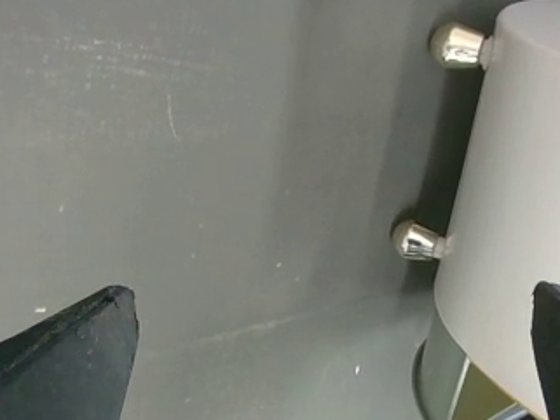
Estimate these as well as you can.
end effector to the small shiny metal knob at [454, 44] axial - 221 millimeters
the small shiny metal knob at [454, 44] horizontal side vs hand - right
